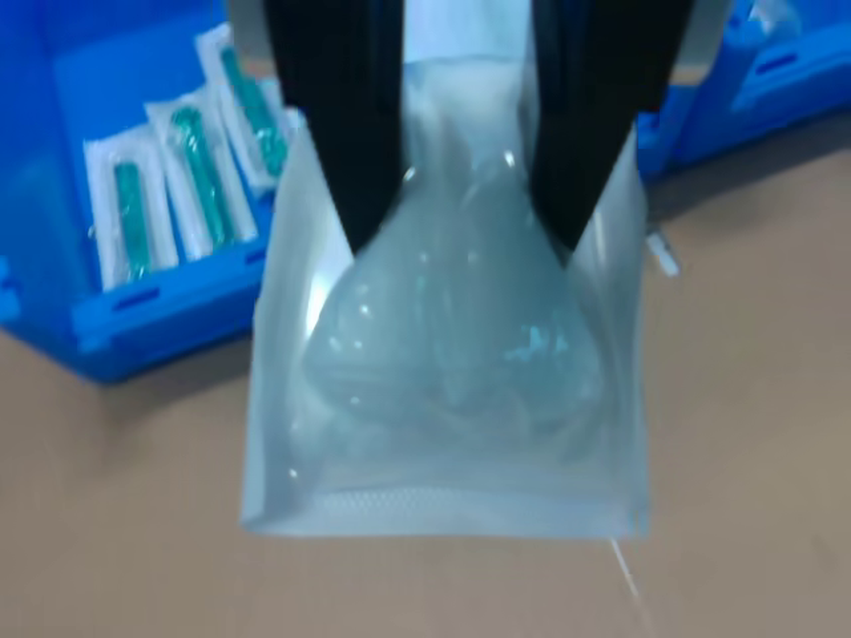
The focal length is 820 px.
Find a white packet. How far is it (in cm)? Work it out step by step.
Position in the image: (130, 146)
Edges: (94, 213), (166, 200)
Span in pixels = √((166 - 94)² + (213 - 200)²) = 73 px
Actual span ≈ 3.7 cm
Distance = focal length · actual span / span in pixels = 820 · 3.7 / 73 = 41.6 cm
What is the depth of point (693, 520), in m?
0.338
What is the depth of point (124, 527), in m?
0.366
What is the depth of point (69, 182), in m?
0.440
